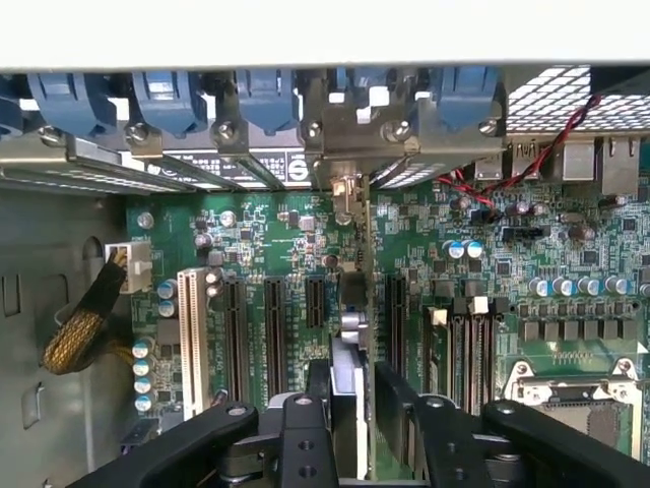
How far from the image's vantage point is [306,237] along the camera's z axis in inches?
8.02

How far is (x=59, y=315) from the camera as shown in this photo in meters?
0.158

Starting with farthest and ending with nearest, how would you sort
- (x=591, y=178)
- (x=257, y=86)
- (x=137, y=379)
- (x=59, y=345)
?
(x=137, y=379)
(x=591, y=178)
(x=59, y=345)
(x=257, y=86)

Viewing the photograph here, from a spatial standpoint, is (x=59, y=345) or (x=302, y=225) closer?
(x=59, y=345)

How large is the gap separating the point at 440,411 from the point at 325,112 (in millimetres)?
79

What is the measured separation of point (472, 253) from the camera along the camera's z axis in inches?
7.79

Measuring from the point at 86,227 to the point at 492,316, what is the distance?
0.196 meters

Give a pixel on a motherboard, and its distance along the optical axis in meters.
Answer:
(507, 254), 0.206 meters

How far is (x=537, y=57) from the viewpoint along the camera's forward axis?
51 mm

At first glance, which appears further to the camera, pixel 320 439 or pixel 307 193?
pixel 307 193

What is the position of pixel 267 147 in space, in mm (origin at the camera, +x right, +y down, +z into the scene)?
(-14, -24, 96)

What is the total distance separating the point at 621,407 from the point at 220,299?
0.219 metres

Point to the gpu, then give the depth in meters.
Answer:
(350, 356), 0.144 meters

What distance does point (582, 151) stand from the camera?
0.175 meters

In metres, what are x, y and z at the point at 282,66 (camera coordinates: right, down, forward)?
(-0.005, -0.024, 0.052)

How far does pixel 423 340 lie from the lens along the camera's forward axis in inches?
8.19

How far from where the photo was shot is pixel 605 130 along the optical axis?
16.7cm

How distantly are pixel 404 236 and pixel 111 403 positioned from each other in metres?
0.168

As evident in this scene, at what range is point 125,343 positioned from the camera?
0.661ft
